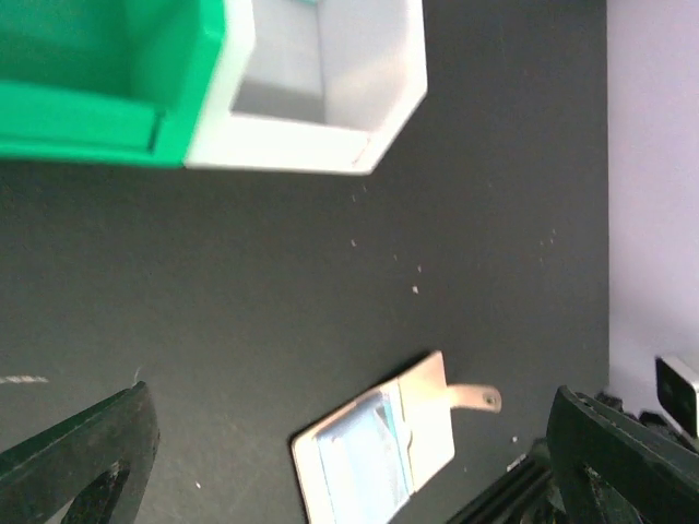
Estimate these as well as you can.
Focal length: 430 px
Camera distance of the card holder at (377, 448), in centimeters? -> Roughly 31.6 centimeters from the viewpoint.
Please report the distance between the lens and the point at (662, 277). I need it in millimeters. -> Around 701 millimeters.
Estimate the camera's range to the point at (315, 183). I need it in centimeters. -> 28.4 centimeters, roughly.
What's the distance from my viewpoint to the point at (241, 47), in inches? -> Close to 6.4 inches.
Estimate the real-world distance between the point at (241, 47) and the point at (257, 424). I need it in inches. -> It's about 8.0 inches.
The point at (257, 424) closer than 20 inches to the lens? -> yes
